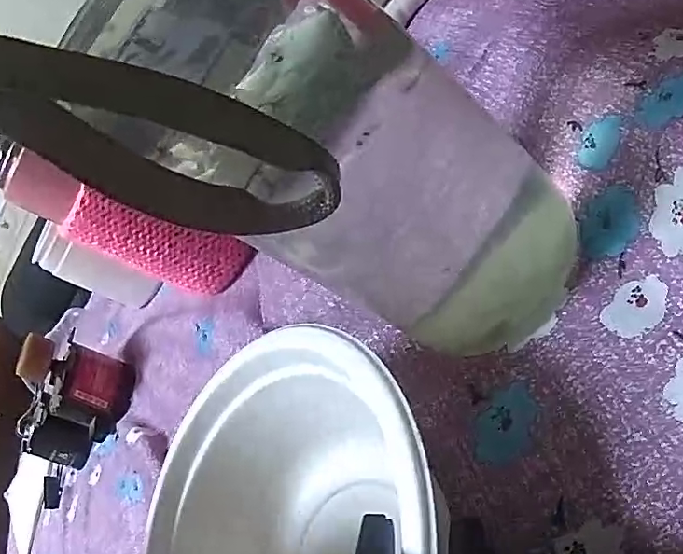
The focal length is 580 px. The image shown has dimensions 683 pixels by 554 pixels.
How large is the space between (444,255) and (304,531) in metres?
0.11

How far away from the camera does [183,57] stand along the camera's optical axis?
0.09 metres

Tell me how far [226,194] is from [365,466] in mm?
100

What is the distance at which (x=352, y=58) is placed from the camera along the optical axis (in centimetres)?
10.7

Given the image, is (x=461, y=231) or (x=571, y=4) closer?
(x=461, y=231)

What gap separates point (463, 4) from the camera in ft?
0.83

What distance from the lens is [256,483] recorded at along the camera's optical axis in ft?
0.61

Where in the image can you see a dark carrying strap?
(140, 152)

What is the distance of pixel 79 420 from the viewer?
39.2cm

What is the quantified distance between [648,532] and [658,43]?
0.14 m

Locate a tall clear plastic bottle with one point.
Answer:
(233, 114)

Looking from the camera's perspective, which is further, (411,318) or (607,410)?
(411,318)

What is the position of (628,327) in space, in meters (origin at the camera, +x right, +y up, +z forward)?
(0.070, -0.011, 0.129)

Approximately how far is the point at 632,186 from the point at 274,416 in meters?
0.13

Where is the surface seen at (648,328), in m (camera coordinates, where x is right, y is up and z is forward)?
(0.073, -0.010, 0.124)

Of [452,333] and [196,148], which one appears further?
[452,333]

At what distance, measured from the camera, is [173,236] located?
0.986 ft

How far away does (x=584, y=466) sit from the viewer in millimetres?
122

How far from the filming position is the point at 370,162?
117 millimetres
